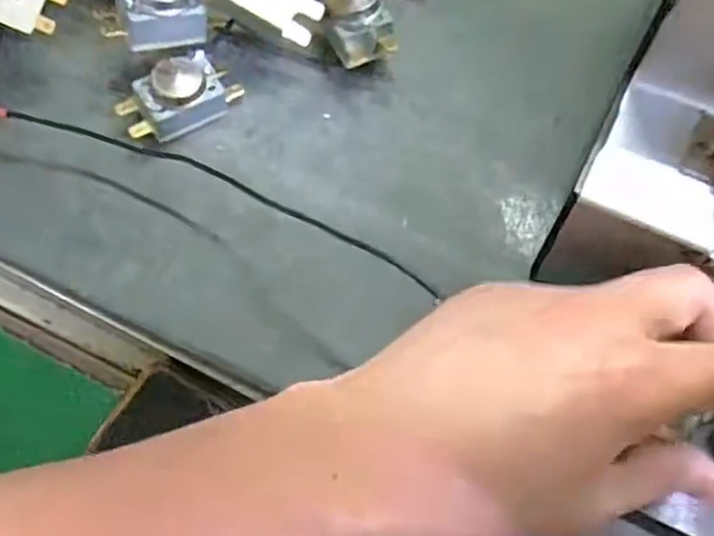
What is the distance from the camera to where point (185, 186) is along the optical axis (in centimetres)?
34.6

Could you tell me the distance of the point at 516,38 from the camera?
0.378 m

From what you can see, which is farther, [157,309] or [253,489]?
[157,309]

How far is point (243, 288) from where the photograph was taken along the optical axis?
32.4cm

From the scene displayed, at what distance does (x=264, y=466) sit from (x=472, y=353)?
0.229ft

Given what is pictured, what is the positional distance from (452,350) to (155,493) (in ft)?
0.330

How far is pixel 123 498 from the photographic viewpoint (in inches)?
8.74

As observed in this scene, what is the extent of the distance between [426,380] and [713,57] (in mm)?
162

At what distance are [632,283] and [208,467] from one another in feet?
0.469

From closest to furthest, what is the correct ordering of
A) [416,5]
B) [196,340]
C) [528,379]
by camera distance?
1. [528,379]
2. [196,340]
3. [416,5]

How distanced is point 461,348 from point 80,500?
0.413ft

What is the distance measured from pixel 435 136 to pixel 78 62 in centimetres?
19.0

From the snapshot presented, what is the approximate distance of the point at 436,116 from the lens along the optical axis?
362 millimetres

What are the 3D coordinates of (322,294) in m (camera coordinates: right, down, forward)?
(-0.015, 0.011, 0.320)

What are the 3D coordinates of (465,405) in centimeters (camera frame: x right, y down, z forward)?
(3.0, 3.9, 20.8)

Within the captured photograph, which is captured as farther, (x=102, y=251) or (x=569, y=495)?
(x=102, y=251)

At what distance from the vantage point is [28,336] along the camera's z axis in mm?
355

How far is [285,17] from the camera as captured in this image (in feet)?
1.131

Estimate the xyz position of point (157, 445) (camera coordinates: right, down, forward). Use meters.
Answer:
(-0.062, 0.055, 0.226)

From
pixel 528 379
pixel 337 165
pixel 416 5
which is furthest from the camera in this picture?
pixel 416 5

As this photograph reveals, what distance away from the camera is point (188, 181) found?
346 mm

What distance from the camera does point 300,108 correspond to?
1.194ft

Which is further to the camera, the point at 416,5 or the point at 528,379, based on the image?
the point at 416,5
